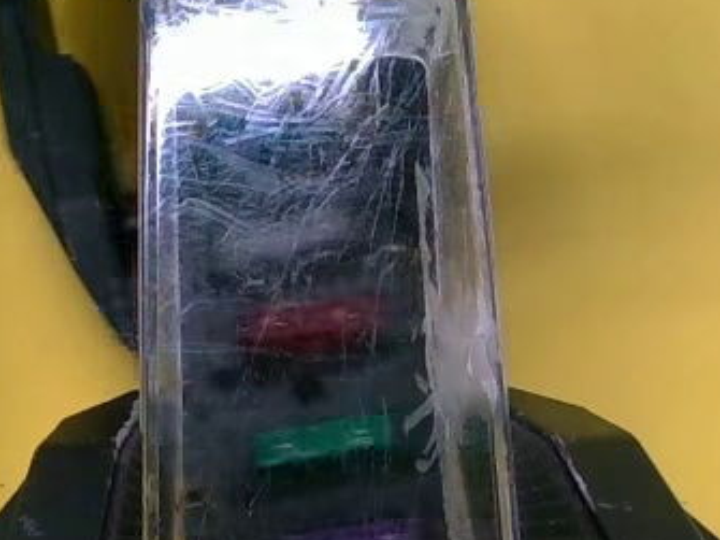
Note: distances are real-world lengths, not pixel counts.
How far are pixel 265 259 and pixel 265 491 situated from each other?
0.087 ft

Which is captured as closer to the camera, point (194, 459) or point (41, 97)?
point (194, 459)

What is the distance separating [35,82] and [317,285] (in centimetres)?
7.3

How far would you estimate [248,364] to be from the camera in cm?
9.4

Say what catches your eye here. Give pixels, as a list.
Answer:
- clear cover [321, 368]

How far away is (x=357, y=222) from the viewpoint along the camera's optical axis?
0.328 ft

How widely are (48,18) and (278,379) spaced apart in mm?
90

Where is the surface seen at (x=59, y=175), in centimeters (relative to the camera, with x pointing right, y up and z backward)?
(-5.0, 1.6, -13.6)

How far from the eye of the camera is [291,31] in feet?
0.333

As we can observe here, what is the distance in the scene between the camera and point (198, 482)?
9.0cm

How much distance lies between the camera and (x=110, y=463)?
0.074m

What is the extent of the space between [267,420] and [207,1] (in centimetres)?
5.0

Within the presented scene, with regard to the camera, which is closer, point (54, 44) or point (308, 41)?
point (308, 41)

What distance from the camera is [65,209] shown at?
0.135m

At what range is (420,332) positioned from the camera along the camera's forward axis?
9.8 cm

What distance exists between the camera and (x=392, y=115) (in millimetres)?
103

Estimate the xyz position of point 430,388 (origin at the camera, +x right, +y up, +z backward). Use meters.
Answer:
(0.008, -0.014, -0.096)
